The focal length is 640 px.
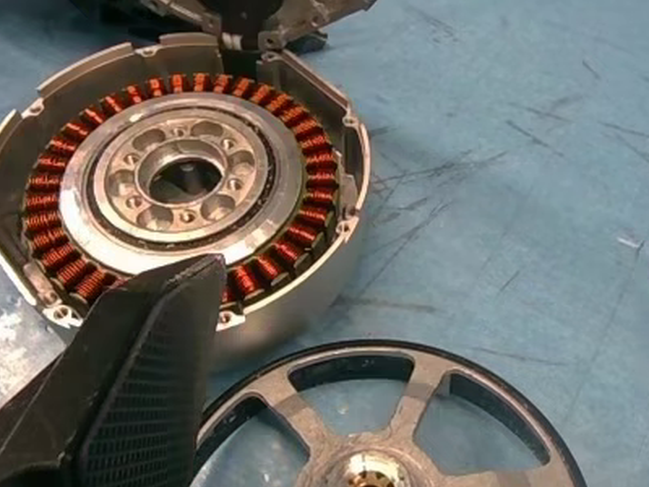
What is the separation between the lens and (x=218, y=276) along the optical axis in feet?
0.322

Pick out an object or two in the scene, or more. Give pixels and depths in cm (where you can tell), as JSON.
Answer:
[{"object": "motor housing", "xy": [172, 193]}, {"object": "spoked rotor", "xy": [383, 484], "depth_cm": 12.2}]

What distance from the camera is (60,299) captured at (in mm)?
151

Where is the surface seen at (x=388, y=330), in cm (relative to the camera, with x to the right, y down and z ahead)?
(1.7, 2.3, 16.8)

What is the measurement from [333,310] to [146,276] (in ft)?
0.290

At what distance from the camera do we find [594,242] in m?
0.184

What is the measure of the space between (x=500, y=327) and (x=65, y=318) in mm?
105

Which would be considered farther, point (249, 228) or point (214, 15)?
point (214, 15)

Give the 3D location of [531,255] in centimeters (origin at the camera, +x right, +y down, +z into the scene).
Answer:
(5.9, 0.4, 18.1)

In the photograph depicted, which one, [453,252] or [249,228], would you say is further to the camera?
[453,252]

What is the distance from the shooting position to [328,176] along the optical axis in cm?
15.9

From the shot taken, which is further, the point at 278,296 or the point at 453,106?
the point at 453,106

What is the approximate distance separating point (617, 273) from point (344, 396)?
0.282ft

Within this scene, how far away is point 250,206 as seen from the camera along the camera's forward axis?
5.96 inches

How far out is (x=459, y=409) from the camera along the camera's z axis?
0.510 ft

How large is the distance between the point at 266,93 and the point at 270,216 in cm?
4.3

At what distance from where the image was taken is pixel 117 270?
14.6cm

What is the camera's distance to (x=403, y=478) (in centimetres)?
12.2
